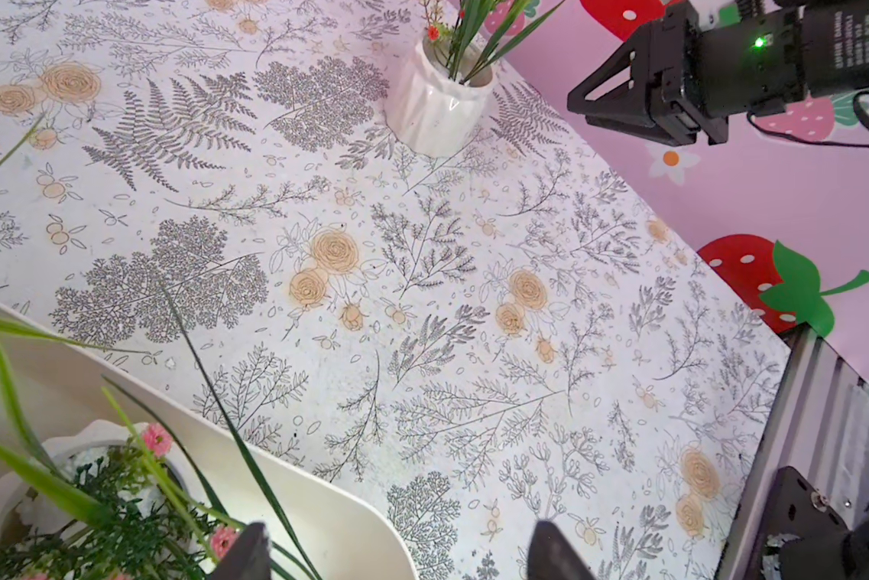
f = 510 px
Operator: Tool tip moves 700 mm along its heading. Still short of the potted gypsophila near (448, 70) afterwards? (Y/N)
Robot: N
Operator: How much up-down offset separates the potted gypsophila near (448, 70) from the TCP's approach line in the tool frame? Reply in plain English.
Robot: Moving 13 mm up aligns it.
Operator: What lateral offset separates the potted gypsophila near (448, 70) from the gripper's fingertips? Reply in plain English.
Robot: Maybe 37 mm to the right.
